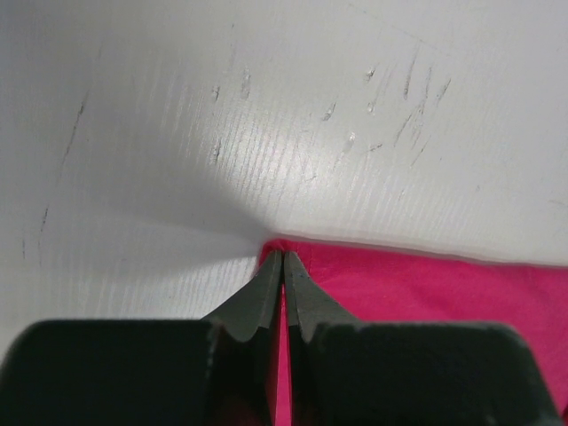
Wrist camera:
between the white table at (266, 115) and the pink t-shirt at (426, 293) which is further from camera The pink t-shirt
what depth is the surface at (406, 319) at Around 7.8 inches
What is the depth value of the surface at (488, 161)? Around 7.2 inches
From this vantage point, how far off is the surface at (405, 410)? Around 1.1 inches
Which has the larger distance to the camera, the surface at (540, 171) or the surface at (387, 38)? The surface at (540, 171)
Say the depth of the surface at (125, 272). Around 5.3 inches
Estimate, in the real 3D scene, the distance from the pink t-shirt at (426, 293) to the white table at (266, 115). Around 5.3 inches
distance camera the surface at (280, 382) Around 3.1 inches
